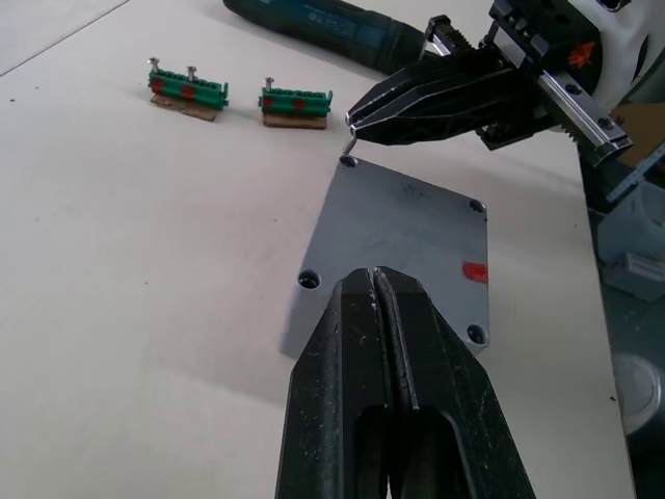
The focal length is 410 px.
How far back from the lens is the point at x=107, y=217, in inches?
8.0 in
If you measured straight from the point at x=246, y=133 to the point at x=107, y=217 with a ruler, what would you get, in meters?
0.104 m
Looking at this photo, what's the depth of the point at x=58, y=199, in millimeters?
203 mm
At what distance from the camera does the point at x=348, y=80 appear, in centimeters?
32.8 cm
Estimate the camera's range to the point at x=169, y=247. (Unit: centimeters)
20.2 cm
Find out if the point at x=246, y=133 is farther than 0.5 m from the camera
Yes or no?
no
